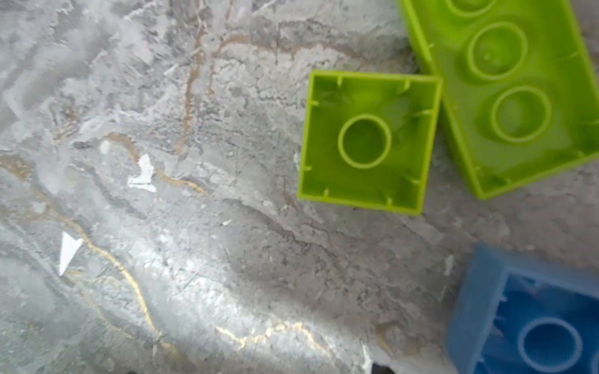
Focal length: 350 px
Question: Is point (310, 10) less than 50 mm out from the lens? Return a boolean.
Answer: False

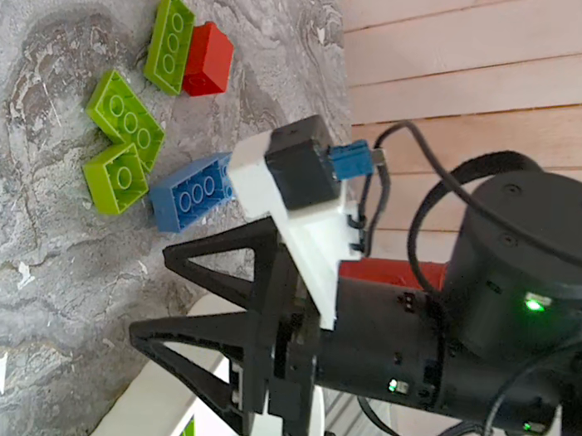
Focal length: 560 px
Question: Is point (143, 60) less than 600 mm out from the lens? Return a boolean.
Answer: True

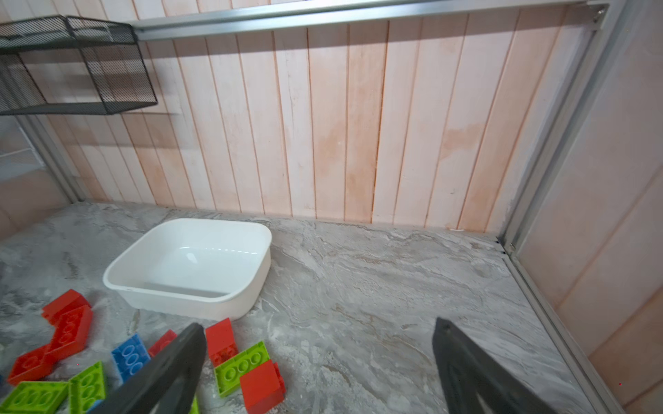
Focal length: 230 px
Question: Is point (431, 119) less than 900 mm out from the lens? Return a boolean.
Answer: True

